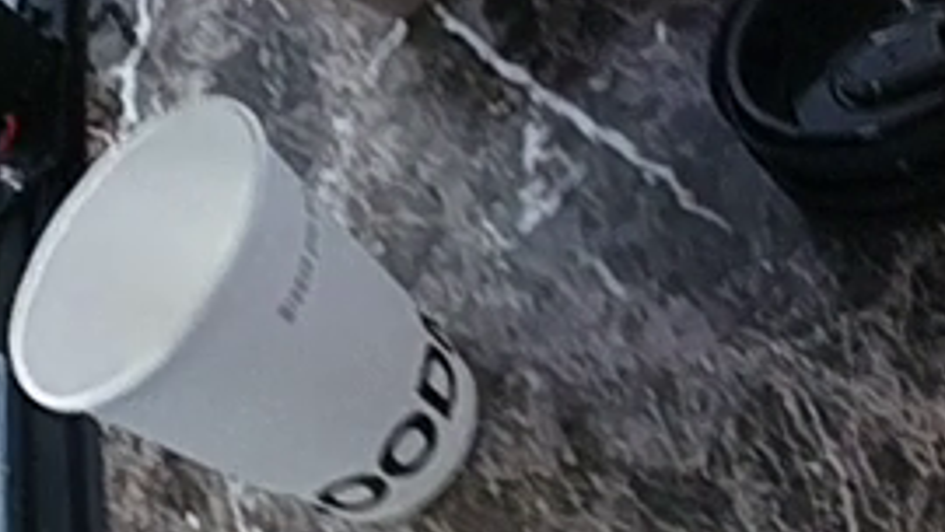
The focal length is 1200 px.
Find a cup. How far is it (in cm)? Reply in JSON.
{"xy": [204, 313], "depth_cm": 25.5}
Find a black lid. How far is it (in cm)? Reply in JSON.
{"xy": [894, 57], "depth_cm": 28.5}
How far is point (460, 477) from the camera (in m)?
0.34
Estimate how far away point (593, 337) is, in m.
0.34
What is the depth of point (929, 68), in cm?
27.6
